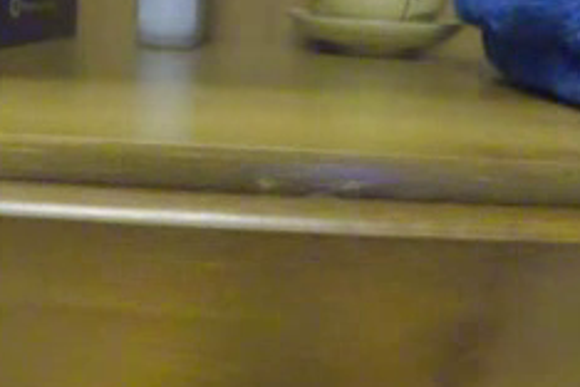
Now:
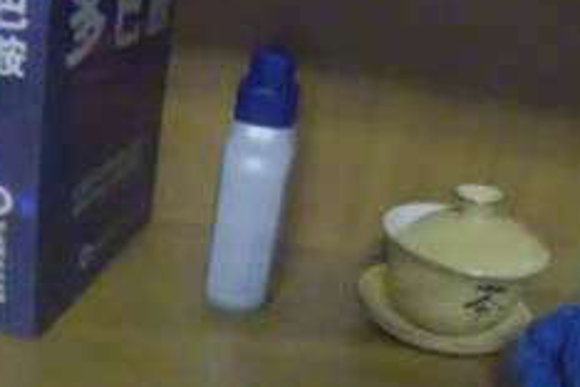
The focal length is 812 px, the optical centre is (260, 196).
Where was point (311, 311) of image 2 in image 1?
[246, 45]
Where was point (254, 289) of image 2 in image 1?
[186, 18]
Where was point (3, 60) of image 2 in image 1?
out of view
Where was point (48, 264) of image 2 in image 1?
out of view
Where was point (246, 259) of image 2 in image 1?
out of view
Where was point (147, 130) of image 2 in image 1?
out of view
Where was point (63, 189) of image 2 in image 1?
out of view
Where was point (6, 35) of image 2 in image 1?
out of view
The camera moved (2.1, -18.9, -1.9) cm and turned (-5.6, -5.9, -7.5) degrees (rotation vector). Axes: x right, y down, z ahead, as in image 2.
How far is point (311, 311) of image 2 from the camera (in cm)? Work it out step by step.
Match in image 1: (246, 45)
Lens distortion: too large to triangulate
Depth by eye ~ 41.3 cm
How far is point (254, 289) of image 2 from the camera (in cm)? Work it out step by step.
Match in image 1: (186, 18)
Lens distortion: too large to triangulate
Depth by eye ~ 39.9 cm
